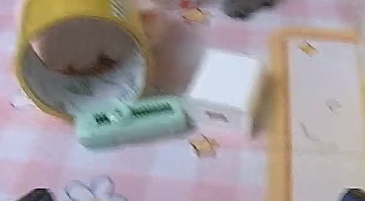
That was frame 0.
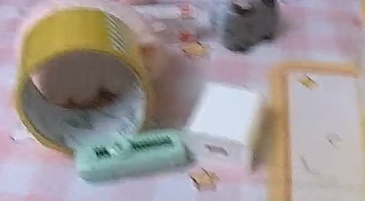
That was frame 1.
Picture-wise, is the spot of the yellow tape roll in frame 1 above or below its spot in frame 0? below
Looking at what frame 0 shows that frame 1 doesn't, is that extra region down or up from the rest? down
